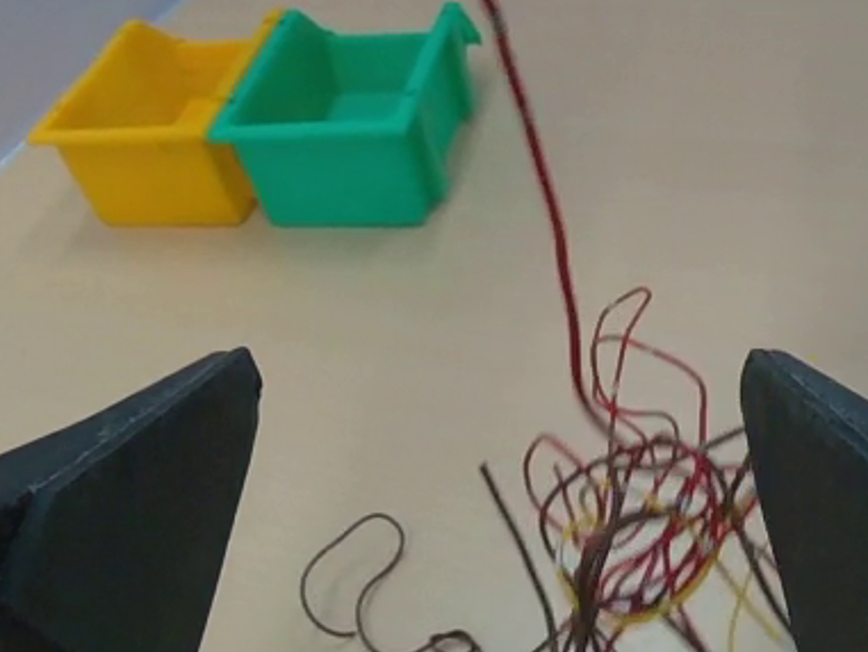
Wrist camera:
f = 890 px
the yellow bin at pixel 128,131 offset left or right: Left 0.228 metres
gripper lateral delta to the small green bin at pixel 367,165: Left 0.087 metres
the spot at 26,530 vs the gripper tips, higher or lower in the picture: Lower
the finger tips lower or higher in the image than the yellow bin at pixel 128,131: Lower
